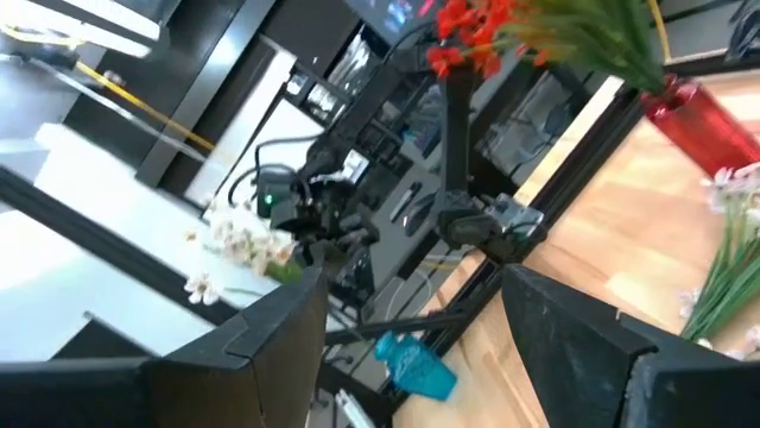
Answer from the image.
Of the blue vase located at (423, 376) and the red vase located at (684, 112), the camera is farther from the blue vase.
The straight-line distance between the red vase located at (684, 112) and the blue vase located at (423, 376) is 46.5cm.
Measured end to end, the blue vase located at (423, 376) is approximately 13.9cm.
From the image, the width of the blue vase located at (423, 376) is estimated at 7.0cm.
